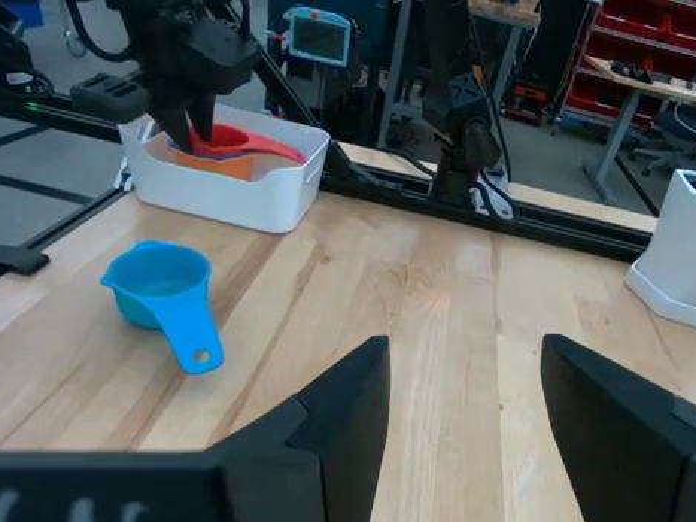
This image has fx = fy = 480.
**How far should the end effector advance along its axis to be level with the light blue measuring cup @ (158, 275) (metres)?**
0.272 m

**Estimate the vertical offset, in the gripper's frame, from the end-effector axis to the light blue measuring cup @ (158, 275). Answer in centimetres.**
8.6 cm down

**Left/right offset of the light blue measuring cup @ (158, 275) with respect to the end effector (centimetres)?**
22.5 cm left

